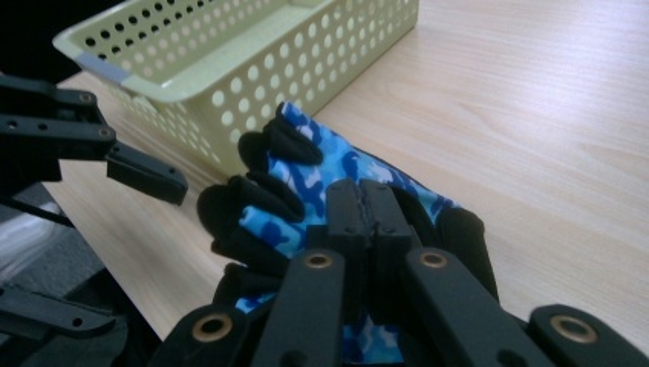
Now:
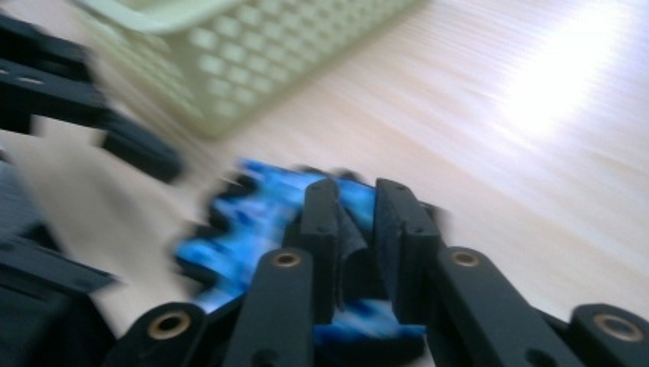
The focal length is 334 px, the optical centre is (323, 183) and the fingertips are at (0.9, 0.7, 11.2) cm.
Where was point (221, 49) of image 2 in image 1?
[234, 105]
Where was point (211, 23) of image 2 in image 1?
[224, 85]
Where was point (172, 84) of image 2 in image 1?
[192, 138]
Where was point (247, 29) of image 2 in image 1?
[253, 84]
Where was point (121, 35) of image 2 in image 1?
[152, 106]
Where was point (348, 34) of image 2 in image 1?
[338, 71]
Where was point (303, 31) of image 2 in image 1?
[300, 77]
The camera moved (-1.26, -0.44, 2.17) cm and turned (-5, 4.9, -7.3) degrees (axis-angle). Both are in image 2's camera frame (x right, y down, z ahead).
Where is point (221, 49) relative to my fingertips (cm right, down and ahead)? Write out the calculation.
Match in image 1: (234, 105)
Lens distortion: small, but there's too little parallax to triangulate reliably
Depth: about 17.8 cm
Right of the camera = (x - centre x) * depth / focal length = (221 - 323) * 17.8 / 334 = -5.4 cm
Down from the camera = (y - centre y) * depth / focal length = (49 - 183) * 17.8 / 334 = -7.1 cm
Offset = (right, down, depth) - fingertips = (-5.4, -7.1, 17.8) - (0.9, 0.7, 11.2) = (-6.3, -7.8, 6.6) cm
Would the fingertips close on that exact spot? no
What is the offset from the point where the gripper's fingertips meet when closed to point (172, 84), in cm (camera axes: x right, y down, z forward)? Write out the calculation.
Match in image 1: (192, 138)
Lens distortion: small
Without the rotation = (192, 138) rotated by (5, -4.9, 7.3) degrees = (164, 86)
Parallax in x = 164 - 172 = -8 px, too small to triangulate
Depth: about 19.9 cm
Right of the camera = (x - centre x) * depth / focal length = (172 - 323) * 19.9 / 334 = -9.0 cm
Down from the camera = (y - centre y) * depth / focal length = (84 - 183) * 19.9 / 334 = -5.9 cm
Offset = (right, down, depth) - fingertips = (-9.0, -5.9, 19.9) - (0.9, 0.7, 11.2) = (-9.9, -6.6, 8.7) cm
Would the fingertips close on that exact spot? no
